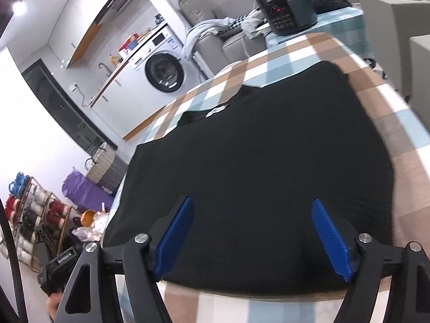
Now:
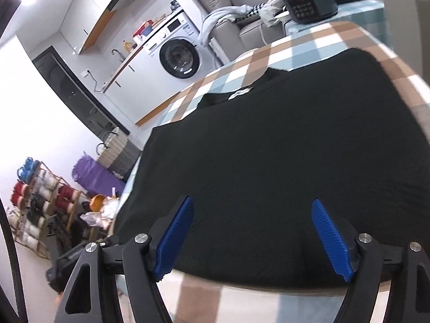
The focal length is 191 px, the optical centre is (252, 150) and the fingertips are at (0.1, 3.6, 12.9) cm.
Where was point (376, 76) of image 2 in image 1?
[343, 89]
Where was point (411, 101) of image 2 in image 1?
[378, 111]
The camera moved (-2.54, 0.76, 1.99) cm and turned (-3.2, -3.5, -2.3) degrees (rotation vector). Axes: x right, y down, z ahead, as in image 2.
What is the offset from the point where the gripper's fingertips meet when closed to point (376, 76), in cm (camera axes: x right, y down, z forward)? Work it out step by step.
Same point in image 1: (343, 89)
Lens distortion: too large to triangulate
Depth by eye ≈ 20.5 cm
Right of the camera ≈ 16.9 cm
Down from the camera ≈ -10.0 cm
From the fingertips = (right, down, depth) - fingertips = (16.9, -10.0, 20.5) - (0.1, 3.6, 12.9) = (16.8, -13.6, 7.6) cm
Between the fingers? no
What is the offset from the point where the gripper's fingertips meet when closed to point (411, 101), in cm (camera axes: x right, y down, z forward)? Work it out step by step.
Same point in image 1: (378, 111)
Lens distortion: too large to triangulate
Depth by eye ≈ 18.7 cm
Right of the camera ≈ 21.7 cm
Down from the camera ≈ -6.7 cm
From the fingertips = (right, down, depth) - fingertips = (21.7, -6.7, 18.7) - (0.1, 3.6, 12.9) = (21.6, -10.3, 5.8) cm
Between the fingers? no
